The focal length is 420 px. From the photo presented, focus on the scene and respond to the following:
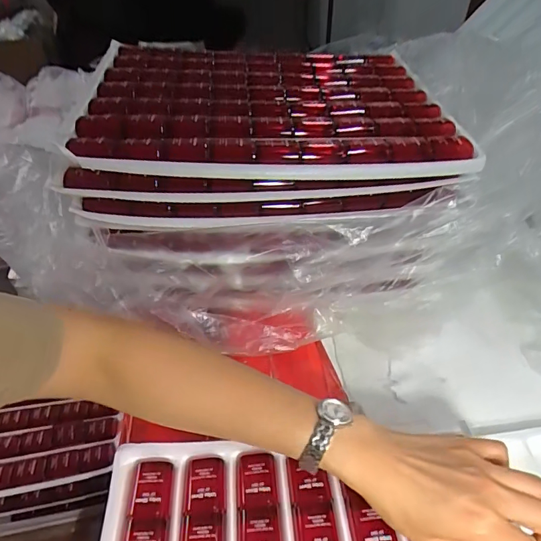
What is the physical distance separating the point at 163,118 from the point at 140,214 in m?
0.10

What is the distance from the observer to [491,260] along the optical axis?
1.407ft

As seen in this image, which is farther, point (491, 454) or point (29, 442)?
point (29, 442)

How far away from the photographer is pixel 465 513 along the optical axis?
0.844 feet

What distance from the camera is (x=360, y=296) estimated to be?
0.44 m

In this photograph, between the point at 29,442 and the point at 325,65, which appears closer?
the point at 325,65

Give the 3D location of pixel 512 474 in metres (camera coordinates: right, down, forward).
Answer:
(0.164, 0.138, 0.286)

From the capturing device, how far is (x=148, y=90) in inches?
17.87

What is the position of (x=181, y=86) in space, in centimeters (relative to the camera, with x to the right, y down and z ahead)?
(-9.9, -20.3, 46.6)

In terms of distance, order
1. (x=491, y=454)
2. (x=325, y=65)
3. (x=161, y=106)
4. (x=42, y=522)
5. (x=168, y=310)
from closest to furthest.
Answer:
1. (x=491, y=454)
2. (x=168, y=310)
3. (x=161, y=106)
4. (x=325, y=65)
5. (x=42, y=522)

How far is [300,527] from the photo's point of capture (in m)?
0.30

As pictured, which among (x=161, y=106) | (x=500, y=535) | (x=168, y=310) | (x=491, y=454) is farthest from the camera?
(x=161, y=106)

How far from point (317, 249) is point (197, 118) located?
168mm

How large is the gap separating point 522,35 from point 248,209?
0.53 metres

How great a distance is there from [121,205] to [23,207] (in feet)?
0.40

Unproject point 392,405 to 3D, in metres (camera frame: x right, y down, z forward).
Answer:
(0.125, 0.138, 0.433)

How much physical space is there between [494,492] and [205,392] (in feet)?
0.65

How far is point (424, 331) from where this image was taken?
0.43 metres

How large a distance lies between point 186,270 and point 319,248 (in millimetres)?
132

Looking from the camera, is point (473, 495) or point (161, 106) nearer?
point (473, 495)

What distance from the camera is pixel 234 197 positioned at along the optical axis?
37.9 cm

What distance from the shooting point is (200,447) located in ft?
1.16

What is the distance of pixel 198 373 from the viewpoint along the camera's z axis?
12.00 inches
